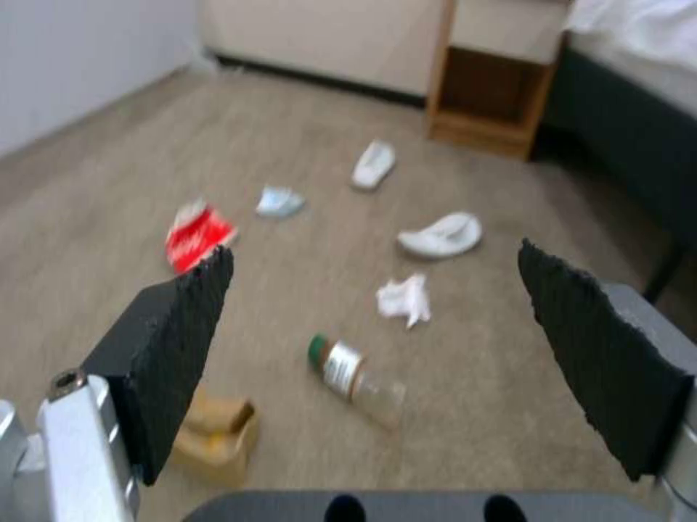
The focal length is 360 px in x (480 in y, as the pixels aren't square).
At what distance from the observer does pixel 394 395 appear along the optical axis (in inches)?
20.65

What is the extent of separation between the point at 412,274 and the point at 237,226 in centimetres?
42.3

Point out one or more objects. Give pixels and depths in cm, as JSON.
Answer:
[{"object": "bottle", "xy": [356, 376], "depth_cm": 54.7}]

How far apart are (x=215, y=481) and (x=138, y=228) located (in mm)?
530

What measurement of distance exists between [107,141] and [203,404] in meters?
0.855

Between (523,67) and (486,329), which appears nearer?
(486,329)

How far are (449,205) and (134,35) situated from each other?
3.916ft

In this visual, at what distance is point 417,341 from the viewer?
0.673m

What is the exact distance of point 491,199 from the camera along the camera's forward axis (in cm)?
111.4

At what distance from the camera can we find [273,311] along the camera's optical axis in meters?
0.679

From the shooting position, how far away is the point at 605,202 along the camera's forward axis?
1.209 m

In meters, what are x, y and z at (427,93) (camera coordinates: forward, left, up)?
(1.611, -0.359, 0.571)

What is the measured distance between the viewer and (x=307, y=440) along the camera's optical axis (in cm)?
51.5

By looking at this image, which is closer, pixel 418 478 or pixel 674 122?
pixel 418 478

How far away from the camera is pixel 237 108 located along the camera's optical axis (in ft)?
4.475

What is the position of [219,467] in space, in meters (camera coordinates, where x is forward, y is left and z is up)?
(0.422, 0.155, -0.187)

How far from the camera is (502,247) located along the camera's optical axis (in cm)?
93.4
